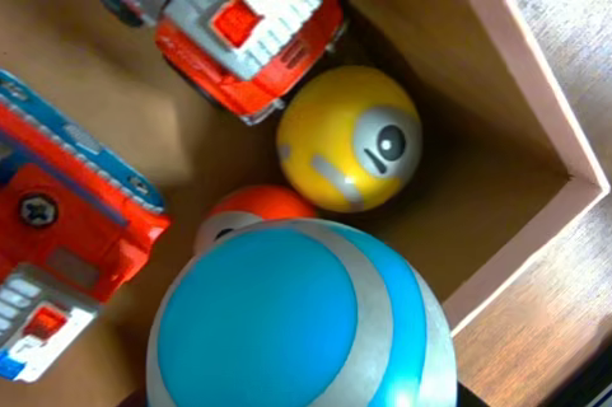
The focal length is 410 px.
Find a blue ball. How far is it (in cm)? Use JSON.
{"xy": [300, 360], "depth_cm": 6.2}
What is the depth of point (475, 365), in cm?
29.3
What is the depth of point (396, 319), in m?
0.067
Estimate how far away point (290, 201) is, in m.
0.163
